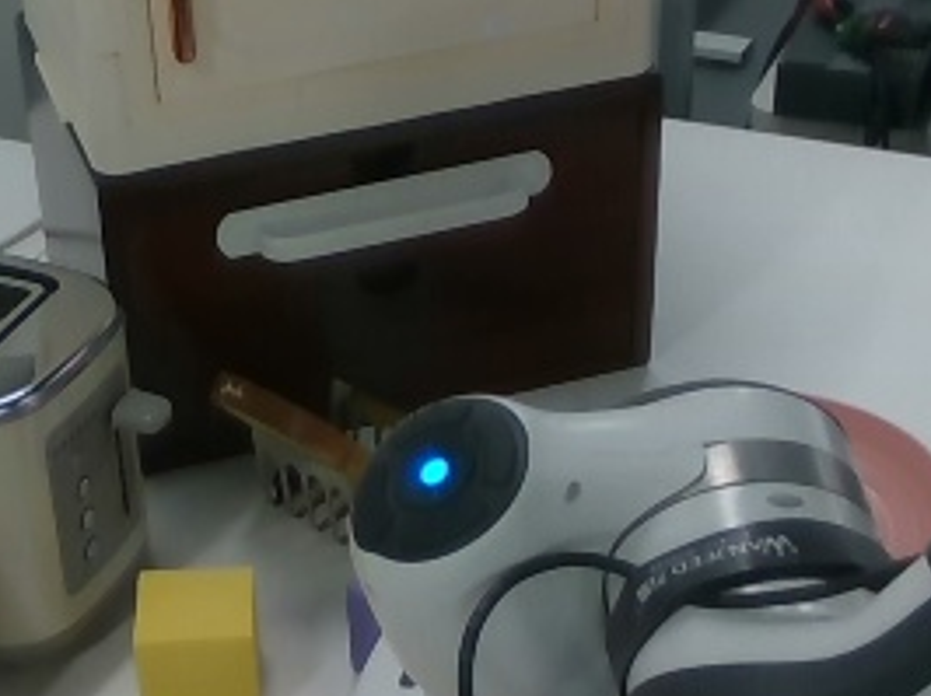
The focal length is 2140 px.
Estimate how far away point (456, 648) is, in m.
0.740
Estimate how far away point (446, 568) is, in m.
0.715
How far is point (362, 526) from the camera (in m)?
0.745
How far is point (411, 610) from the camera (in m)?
0.734
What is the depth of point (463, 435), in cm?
73.7
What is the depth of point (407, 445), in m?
0.749
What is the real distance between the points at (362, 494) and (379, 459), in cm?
1.4
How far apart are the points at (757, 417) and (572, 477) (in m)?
0.073
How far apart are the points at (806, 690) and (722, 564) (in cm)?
5.8
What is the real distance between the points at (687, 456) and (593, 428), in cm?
3.3
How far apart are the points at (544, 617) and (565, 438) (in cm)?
6.2
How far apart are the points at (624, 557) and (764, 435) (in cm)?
6.4
